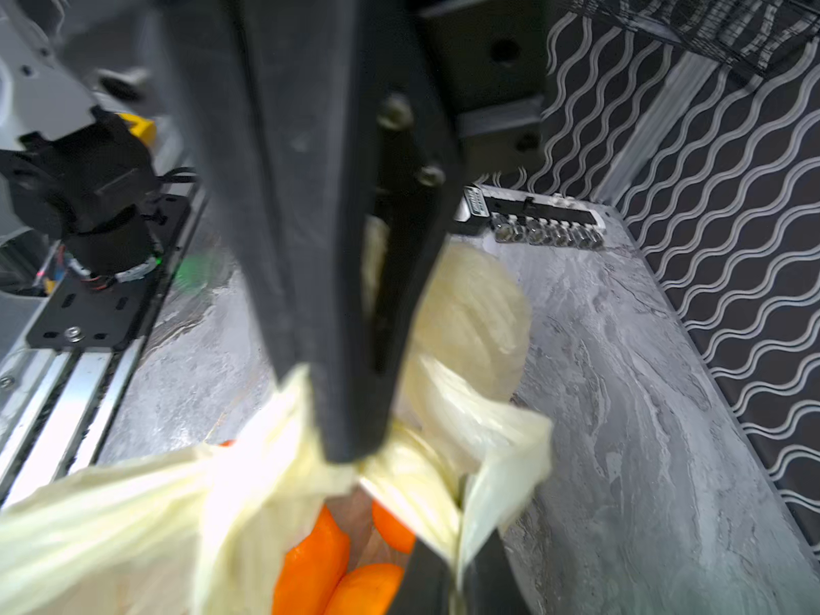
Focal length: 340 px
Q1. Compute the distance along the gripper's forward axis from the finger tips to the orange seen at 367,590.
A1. ~6.0 cm

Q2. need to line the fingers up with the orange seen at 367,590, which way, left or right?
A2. Left

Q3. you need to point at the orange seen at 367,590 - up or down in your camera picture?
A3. Down

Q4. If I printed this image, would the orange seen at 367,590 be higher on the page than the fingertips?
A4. No

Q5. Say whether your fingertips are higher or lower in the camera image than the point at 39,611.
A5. Higher

